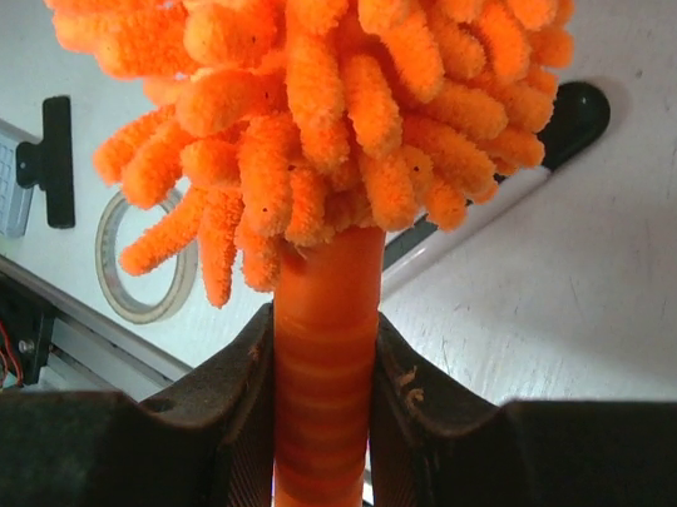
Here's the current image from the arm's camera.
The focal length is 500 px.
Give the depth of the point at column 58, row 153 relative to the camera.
37.3 centimeters
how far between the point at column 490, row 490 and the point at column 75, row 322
40.1 centimeters
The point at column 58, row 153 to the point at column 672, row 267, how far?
39.5 centimeters
